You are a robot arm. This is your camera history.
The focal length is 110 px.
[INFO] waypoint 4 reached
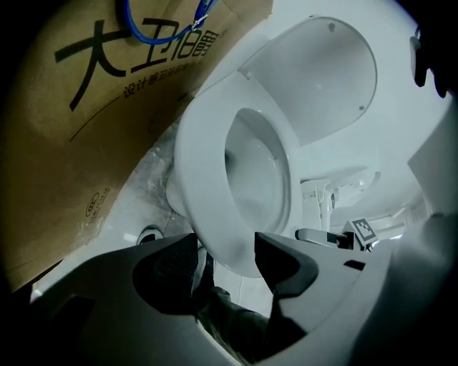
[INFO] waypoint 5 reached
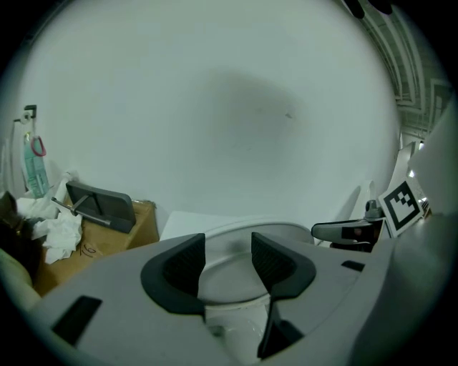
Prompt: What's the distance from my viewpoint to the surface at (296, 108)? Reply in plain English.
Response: The camera sees the surface at (296, 108) at a depth of 305 millimeters.

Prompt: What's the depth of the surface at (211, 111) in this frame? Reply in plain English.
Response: The surface at (211, 111) appears at a camera distance of 284 millimeters.

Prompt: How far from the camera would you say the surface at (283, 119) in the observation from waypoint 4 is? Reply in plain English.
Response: The depth of the surface at (283, 119) in the observation from waypoint 4 is 318 millimeters.

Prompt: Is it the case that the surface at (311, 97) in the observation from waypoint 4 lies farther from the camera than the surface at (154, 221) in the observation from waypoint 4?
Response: no

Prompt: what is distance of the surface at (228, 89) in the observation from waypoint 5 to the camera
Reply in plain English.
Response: In camera coordinates, the surface at (228, 89) in the observation from waypoint 5 has a depth of 266 millimeters.

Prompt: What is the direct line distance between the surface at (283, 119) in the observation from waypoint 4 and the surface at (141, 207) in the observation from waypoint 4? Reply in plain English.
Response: In the real scene, the surface at (283, 119) in the observation from waypoint 4 and the surface at (141, 207) in the observation from waypoint 4 are separated by 638 millimeters, point to point.

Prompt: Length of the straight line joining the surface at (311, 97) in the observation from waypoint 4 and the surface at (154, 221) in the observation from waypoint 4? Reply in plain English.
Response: The distance separating the surface at (311, 97) in the observation from waypoint 4 and the surface at (154, 221) in the observation from waypoint 4 is roughly 739 millimeters.

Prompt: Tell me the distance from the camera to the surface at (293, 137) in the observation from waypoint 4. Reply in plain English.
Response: Relative to the camera, the surface at (293, 137) in the observation from waypoint 4 sits at a depth of 354 millimeters.

